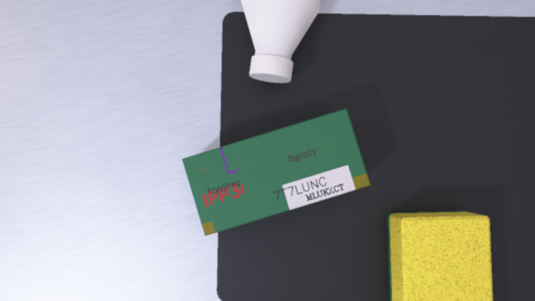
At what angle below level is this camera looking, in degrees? 88
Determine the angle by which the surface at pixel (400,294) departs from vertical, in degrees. 2
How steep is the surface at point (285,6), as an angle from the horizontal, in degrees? 26
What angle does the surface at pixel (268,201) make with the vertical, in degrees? 90
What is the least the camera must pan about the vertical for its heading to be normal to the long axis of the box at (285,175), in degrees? 17
